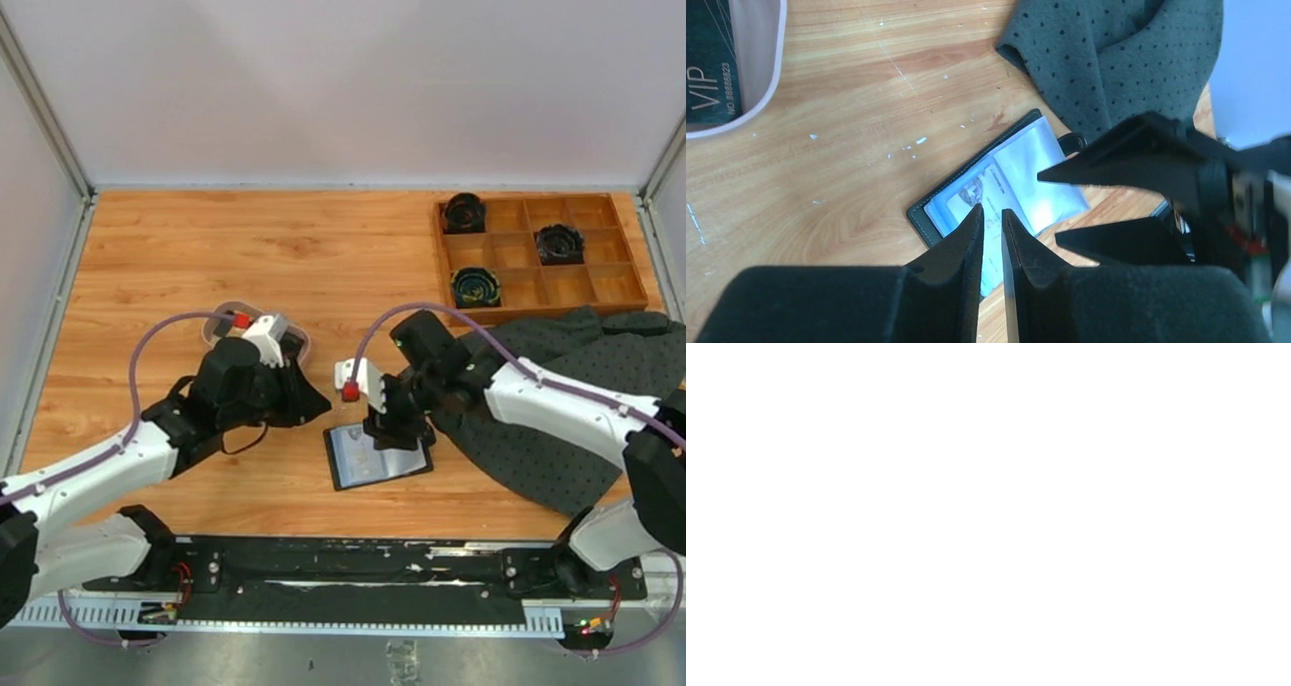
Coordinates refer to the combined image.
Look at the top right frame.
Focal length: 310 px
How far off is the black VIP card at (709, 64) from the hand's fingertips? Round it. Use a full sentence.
The black VIP card at (709, 64) is located 15 centimetres from the end effector's fingertips.

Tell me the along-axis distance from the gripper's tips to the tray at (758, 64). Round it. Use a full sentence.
Measured along the approach axis, the fingertips are short of the tray at (758, 64) by 7 centimetres.

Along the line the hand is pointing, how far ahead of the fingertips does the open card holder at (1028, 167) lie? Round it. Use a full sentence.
Looking down the gripper's axis, the fingertips are behind the open card holder at (1028, 167) by 10 centimetres.

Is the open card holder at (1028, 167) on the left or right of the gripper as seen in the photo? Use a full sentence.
Measured against the claw, the open card holder at (1028, 167) lies right.

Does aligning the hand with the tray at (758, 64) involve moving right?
No

